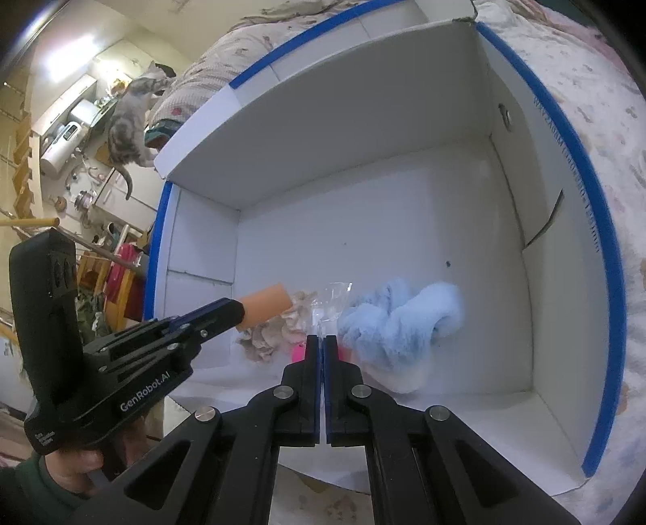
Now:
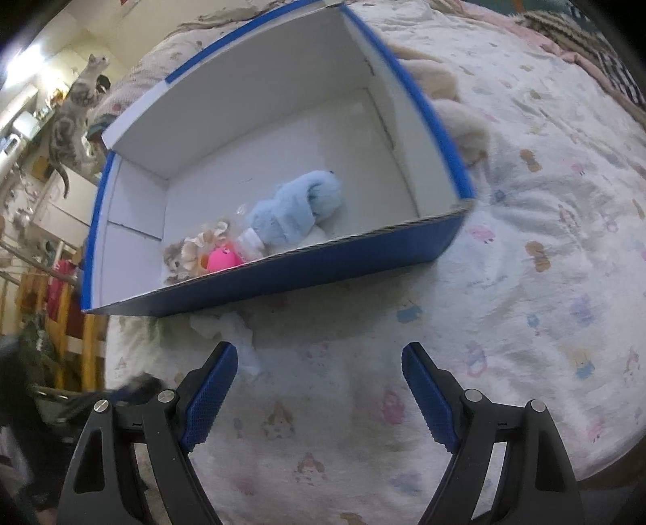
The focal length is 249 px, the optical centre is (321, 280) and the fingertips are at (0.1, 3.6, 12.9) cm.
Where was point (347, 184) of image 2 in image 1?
[468, 295]
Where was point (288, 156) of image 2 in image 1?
[393, 225]
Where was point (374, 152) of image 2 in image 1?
[502, 246]
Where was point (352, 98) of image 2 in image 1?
[472, 149]
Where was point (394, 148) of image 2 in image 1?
[524, 244]
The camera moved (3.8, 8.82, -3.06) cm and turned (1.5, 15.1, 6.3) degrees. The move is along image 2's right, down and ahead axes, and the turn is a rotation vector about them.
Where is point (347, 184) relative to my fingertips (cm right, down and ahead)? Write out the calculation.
Match in image 1: (468, 295)
Lens distortion: noticeable, but triangulation still works here
Without the rotation = (468, 295) rotated by (-1.5, -15.1, -6.3) degrees = (391, 288)
Shift in y = 288 − 184 = 104 px
Pixels from centre = 288 − 280 = 8 px
Depth = (focal length × move down − pixels from centre × move ahead) ÷ shift = (249 × 8.82 − 8 × (-3.06)) ÷ 104 = (2196.18 − (-24.48)) ÷ 104 = 2220.66 ÷ 104 = 21.4 cm
Right of the camera ≈ 2.4 cm
Down from the camera ≈ -8.7 cm
From the fingertips = (right, down, depth) − fingertips = (2.4, -8.7, 21.4) − (0.1, 3.6, 12.9) = (2.3, -12.3, 8.5) cm
Would closing now pinch that exact spot? no
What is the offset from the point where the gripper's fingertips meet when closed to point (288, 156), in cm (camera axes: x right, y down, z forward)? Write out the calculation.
Match in image 1: (393, 225)
Lens distortion: too large to triangulate
Depth ≈ 24.5 cm
Right of the camera ≈ -3.6 cm
Down from the camera ≈ -13.4 cm
From the fingertips = (right, down, depth) − fingertips = (-3.6, -13.4, 24.5) − (0.1, 3.6, 12.9) = (-3.7, -17.0, 11.6) cm
Would closing now pinch that exact spot? no
